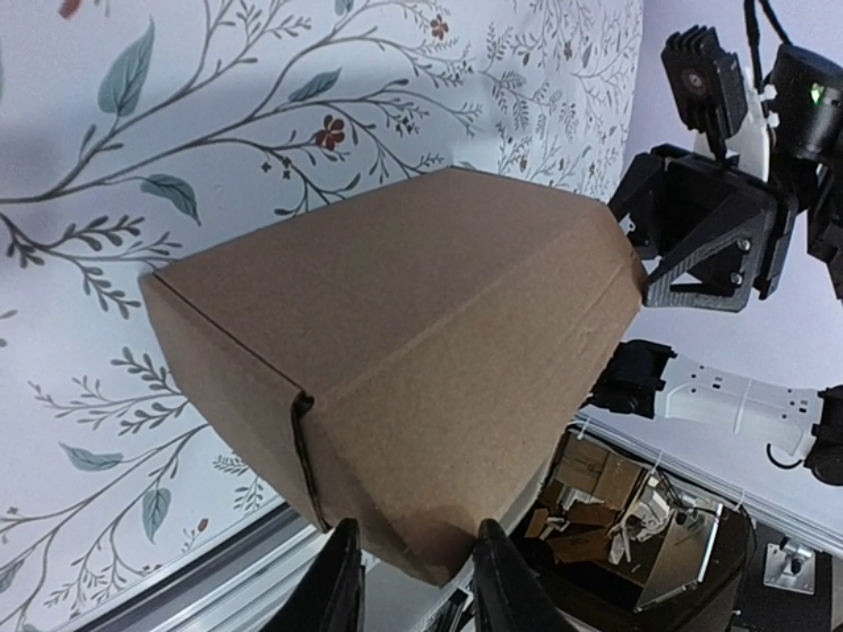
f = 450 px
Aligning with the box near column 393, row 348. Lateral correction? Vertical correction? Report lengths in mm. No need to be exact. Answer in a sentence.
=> The sideways and vertical offset from the gripper's axis to the box near column 393, row 348 is 6 mm to the left and 37 mm up.
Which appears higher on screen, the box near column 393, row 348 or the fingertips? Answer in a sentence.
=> In the 2D image, the box near column 393, row 348 appears higher than the fingertips.
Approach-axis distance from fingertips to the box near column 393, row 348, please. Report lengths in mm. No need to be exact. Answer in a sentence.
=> Measured along the approach axis, the fingertips are short of the box near column 393, row 348 by 24 mm.
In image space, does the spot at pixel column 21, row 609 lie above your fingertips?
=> No.
